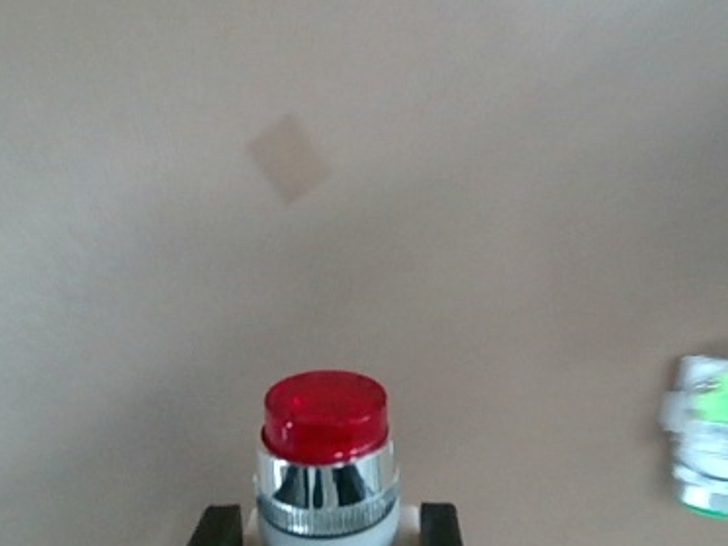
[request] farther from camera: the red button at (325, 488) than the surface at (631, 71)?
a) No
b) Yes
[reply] a)
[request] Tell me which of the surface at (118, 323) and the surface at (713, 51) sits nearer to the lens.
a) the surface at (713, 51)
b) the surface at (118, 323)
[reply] a)
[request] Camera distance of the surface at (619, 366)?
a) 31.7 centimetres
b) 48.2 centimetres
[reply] a)
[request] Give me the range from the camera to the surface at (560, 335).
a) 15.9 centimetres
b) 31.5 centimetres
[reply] b)
